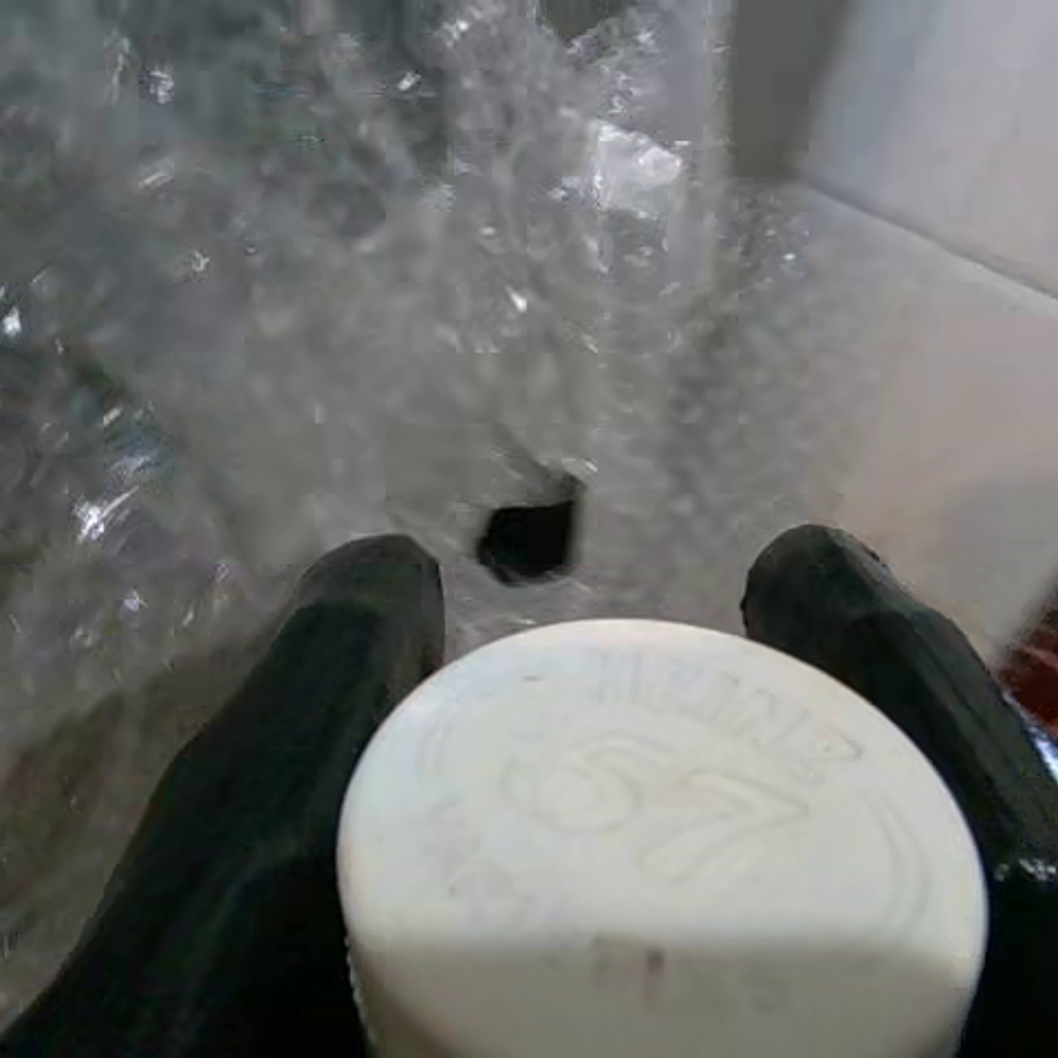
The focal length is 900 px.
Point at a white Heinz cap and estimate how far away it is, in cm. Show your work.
Pixel: (638, 838)
Opposite edges: (340, 839), (970, 839)
Apparent size = 970 − 340 = 630 px
Real size ≈ 4.1 cm
Depth = focal length × real size / apparent size = 900 × 4.1 / 630 = 5.9 cm
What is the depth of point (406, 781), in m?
0.060
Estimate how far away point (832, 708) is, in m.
0.065
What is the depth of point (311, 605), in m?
0.076
